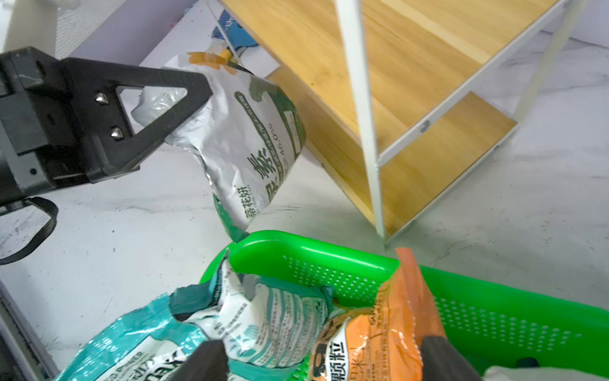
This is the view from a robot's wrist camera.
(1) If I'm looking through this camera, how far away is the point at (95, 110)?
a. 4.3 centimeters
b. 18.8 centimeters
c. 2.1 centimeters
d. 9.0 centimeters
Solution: b
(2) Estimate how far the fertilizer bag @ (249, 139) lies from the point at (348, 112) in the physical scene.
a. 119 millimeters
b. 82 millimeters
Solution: b
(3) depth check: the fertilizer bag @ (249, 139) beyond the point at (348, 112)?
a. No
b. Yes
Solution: b
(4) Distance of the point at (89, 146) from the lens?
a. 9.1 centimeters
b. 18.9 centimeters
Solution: b
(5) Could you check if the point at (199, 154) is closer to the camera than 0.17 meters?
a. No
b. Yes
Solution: a
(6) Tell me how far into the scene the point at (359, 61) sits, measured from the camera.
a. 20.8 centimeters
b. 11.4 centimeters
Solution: b
